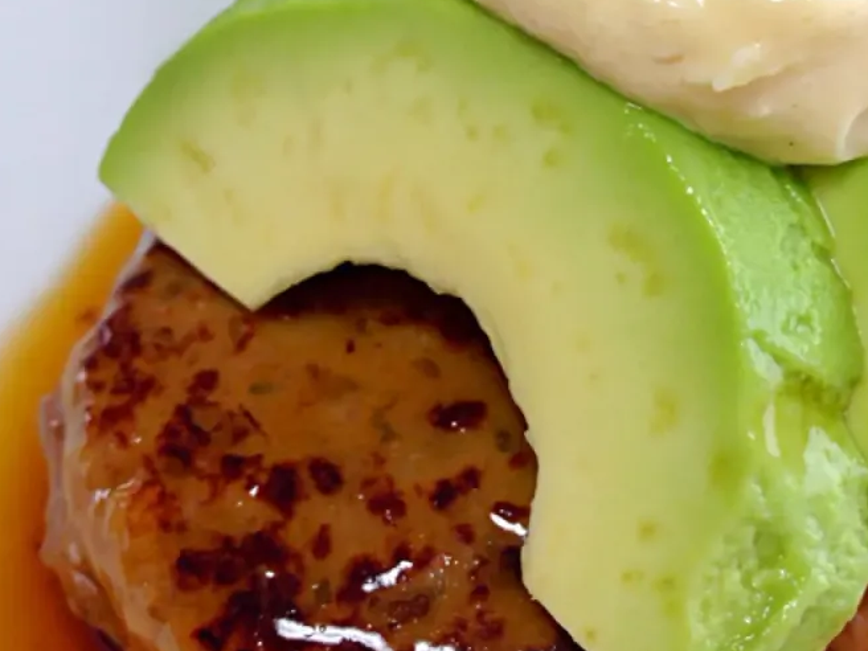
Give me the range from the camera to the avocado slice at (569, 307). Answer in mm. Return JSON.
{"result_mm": 167}
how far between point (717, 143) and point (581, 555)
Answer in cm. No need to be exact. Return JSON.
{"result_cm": 3}
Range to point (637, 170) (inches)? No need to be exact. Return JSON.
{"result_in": 6}
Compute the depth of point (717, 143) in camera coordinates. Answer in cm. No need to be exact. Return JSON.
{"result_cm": 17}
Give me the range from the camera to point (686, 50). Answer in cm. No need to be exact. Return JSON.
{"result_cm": 17}
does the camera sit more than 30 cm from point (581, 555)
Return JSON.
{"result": false}
